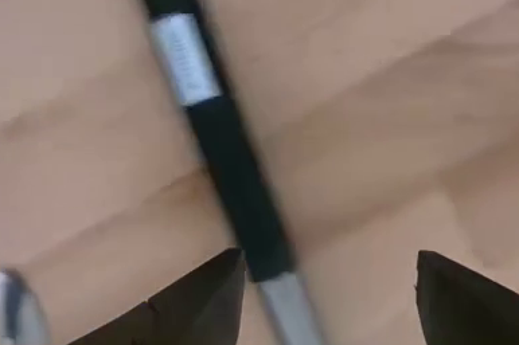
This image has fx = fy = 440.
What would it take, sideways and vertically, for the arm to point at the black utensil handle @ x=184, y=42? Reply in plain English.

In its own frame, the gripper should go toward the black utensil handle @ x=184, y=42 by 1.8 in to the left and 2.1 in up.

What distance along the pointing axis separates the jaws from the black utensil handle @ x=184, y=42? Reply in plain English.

The approach depth from the fingertips to the black utensil handle @ x=184, y=42 is about 1.9 in.

